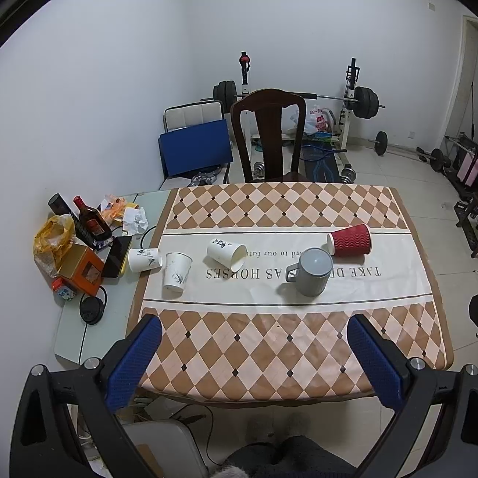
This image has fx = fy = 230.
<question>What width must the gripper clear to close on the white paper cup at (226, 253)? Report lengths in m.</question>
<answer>0.063 m.</answer>
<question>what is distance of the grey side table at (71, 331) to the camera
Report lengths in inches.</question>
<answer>19.4 in.</answer>
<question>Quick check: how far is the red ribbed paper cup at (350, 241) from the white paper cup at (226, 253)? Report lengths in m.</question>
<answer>0.318 m.</answer>
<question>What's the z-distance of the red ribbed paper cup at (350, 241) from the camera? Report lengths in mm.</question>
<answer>546 mm.</answer>
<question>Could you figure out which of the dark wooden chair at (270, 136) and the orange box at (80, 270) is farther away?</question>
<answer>The dark wooden chair.</answer>
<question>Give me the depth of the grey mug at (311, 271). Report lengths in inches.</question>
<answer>18.4 in.</answer>
